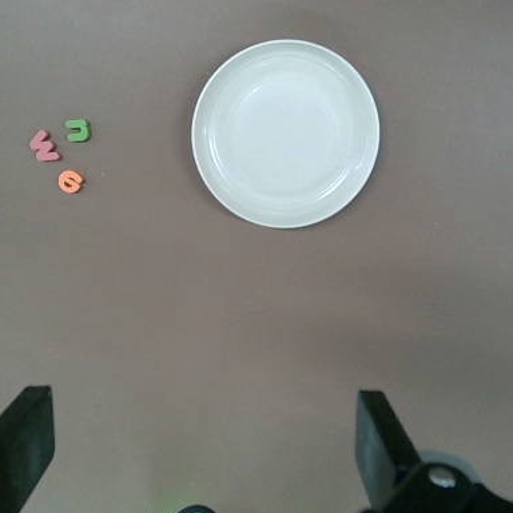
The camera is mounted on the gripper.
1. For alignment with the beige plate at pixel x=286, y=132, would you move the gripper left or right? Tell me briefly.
My answer: right.
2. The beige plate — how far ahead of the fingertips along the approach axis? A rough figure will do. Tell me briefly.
16 inches along the approach axis.
